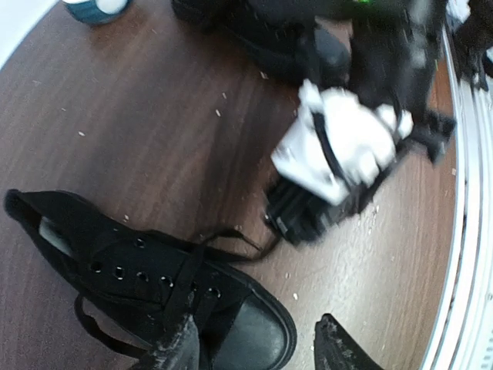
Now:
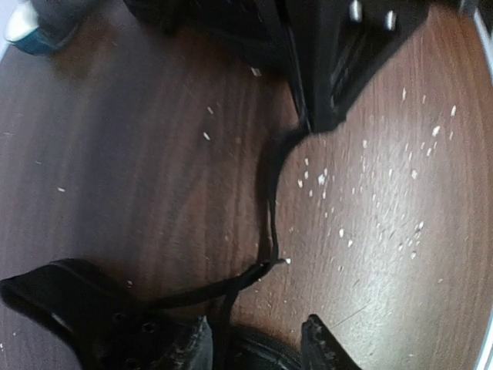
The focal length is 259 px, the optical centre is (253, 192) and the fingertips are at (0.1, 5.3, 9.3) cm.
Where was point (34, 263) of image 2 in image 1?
[35, 189]
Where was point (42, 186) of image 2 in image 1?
[63, 128]
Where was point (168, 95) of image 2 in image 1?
[192, 78]
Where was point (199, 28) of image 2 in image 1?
[229, 33]
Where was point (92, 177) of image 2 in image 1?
[114, 128]
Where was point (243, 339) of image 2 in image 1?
[219, 264]
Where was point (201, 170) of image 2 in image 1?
[209, 136]
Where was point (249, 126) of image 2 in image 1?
[252, 111]
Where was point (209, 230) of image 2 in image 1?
[206, 182]
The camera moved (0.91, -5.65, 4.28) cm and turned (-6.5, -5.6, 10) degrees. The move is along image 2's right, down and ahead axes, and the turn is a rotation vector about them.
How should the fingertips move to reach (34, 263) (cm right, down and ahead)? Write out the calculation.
Same point in image 1: (35, 189)
Lens distortion: too large to triangulate
Depth by eye ≈ 19.3 cm
Right of the camera ≈ -22.4 cm
Down from the camera ≈ 7.2 cm
Offset = (right, down, depth) - fingertips = (-22.4, 7.2, 19.3) - (0.1, 5.3, 9.3) = (-22.5, 1.9, 10.0) cm
Between the fingers? no
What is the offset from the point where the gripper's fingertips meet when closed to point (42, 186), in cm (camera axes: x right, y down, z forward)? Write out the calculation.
Same point in image 1: (63, 128)
Lens distortion: too large to triangulate
Depth by eye ≈ 20.3 cm
Right of the camera ≈ -21.3 cm
Down from the camera ≈ -0.7 cm
Offset = (right, down, depth) - fingertips = (-21.3, -0.7, 20.3) - (0.1, 5.3, 9.3) = (-21.4, -6.0, 11.0) cm
Between the fingers? no
